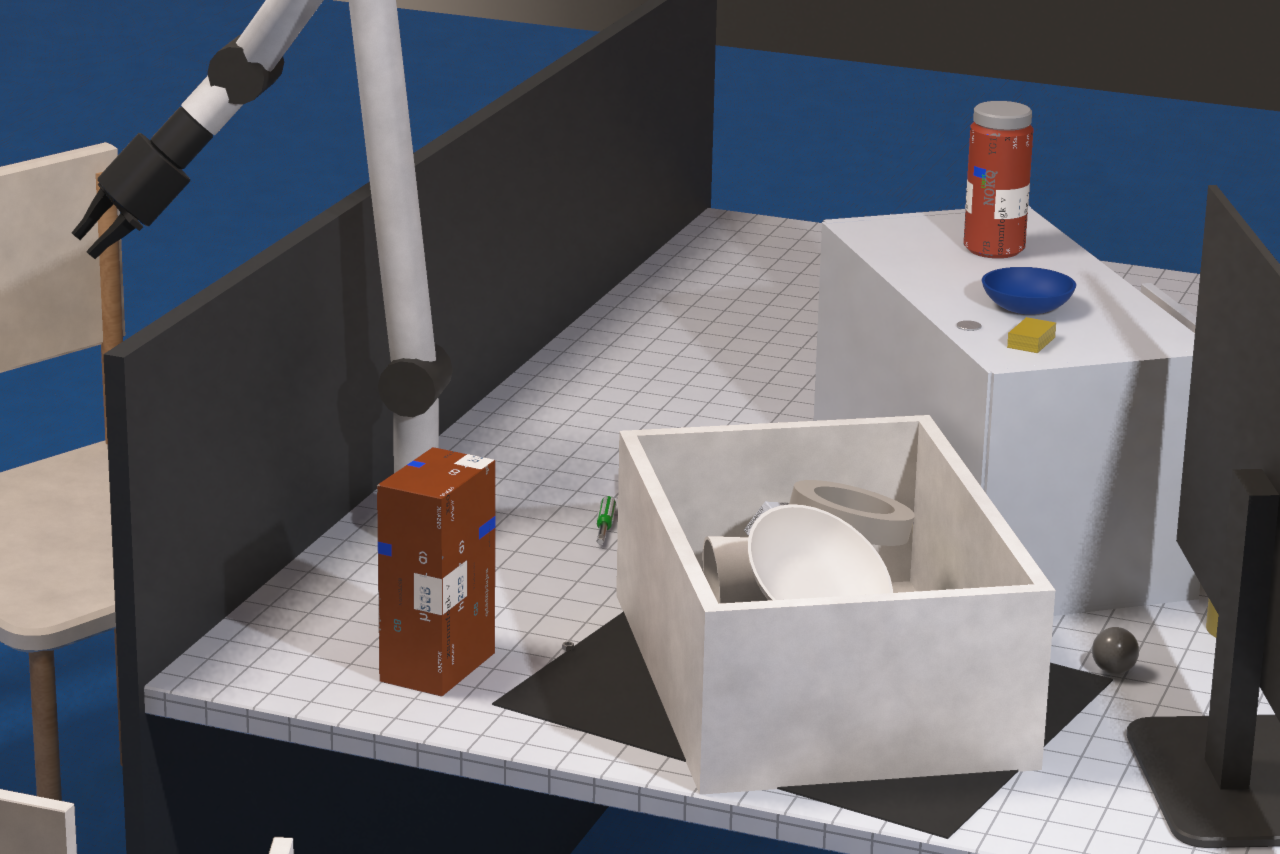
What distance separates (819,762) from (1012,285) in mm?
626

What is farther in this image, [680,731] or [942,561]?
[942,561]

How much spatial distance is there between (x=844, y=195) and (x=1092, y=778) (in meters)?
3.93

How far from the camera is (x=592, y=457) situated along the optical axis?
11.095 ft

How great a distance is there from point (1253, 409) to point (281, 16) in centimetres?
100.6

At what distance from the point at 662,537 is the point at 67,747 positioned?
1705 mm

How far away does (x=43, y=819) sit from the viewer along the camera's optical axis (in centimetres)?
236.2

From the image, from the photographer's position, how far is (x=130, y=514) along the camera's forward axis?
2.79m

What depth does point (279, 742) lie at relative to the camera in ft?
10.37

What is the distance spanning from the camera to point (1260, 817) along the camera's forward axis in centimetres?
266.1

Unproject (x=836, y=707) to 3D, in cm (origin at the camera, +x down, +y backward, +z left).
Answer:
(23.6, -269.2, -16.5)

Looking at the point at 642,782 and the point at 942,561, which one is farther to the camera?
the point at 942,561

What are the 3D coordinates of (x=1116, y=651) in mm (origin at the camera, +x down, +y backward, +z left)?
(203, -2898, -431)

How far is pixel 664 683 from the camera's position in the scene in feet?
9.30

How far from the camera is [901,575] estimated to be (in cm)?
309.6

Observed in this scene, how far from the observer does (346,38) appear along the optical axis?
301.20 inches

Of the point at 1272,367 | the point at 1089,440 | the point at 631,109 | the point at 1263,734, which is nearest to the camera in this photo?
the point at 1272,367
